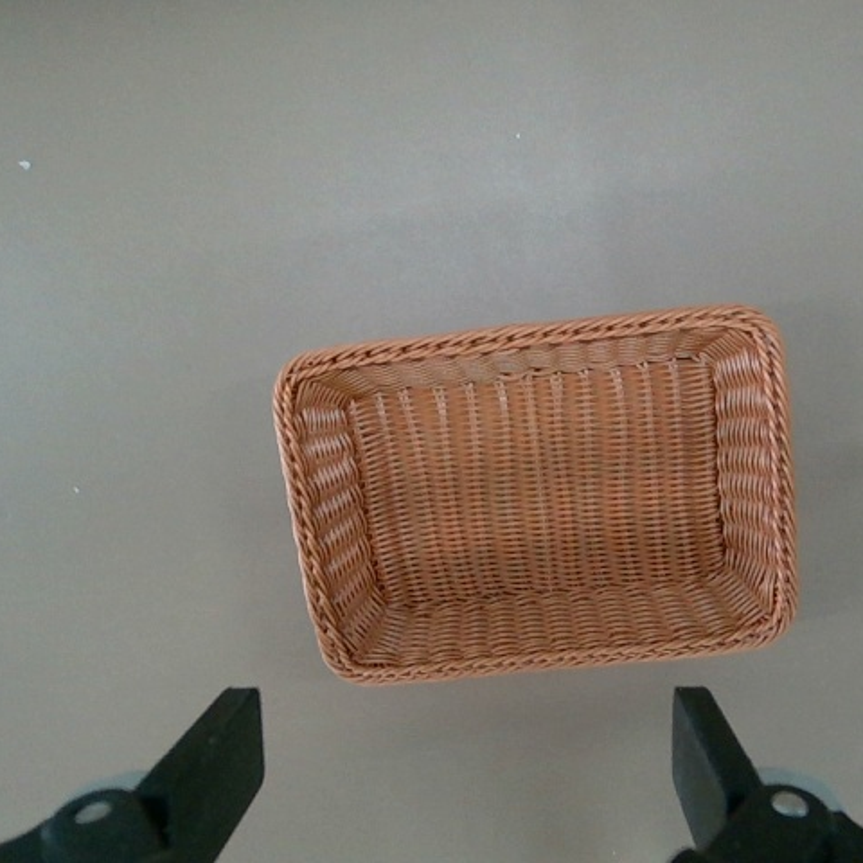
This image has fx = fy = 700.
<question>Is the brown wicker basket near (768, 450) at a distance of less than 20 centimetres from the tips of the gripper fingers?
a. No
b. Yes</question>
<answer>a.</answer>
